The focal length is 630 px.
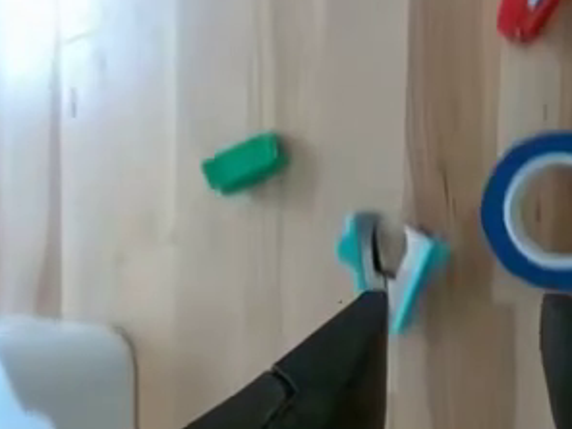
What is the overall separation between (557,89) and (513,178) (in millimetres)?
48

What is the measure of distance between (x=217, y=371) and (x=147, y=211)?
0.098 meters

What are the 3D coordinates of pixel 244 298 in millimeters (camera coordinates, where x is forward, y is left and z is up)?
(339, 20, -44)

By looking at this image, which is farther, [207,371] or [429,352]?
[207,371]

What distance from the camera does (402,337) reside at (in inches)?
11.48

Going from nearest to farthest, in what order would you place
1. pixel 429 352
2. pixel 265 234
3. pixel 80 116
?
pixel 429 352 → pixel 265 234 → pixel 80 116

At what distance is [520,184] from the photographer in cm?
23.6

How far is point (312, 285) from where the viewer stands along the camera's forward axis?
1.039 feet

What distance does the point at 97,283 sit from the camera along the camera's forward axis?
0.395 meters

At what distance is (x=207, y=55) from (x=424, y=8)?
122 mm

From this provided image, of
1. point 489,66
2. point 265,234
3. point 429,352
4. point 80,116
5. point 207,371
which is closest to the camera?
point 489,66

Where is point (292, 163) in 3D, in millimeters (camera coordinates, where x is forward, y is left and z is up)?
(320, -5, 26)

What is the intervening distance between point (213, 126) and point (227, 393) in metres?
0.143

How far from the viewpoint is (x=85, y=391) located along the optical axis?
0.348 m

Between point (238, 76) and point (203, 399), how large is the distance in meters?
0.175

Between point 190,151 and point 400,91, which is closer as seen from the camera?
point 400,91

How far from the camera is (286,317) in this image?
1.068 ft

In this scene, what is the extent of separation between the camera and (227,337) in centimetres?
34.6

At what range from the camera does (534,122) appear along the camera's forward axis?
0.254 metres

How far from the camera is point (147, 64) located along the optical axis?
0.368 meters

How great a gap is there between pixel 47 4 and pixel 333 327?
37.7 centimetres

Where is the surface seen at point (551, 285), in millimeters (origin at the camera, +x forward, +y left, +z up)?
(230, -103, -28)

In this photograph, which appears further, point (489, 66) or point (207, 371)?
point (207, 371)
